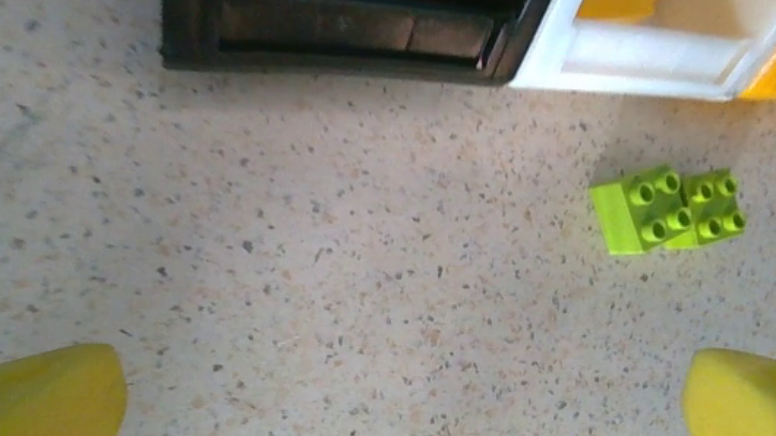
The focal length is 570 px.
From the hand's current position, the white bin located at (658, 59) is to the right.
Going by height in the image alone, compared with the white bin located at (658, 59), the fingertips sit lower.
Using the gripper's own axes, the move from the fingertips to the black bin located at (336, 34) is 2.1 centimeters to the left, 3.0 centimeters up and 10.6 centimeters forward.
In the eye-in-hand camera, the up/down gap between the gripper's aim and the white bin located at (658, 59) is 0.8 centimeters up.
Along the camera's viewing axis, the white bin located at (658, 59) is 22.6 centimeters out.
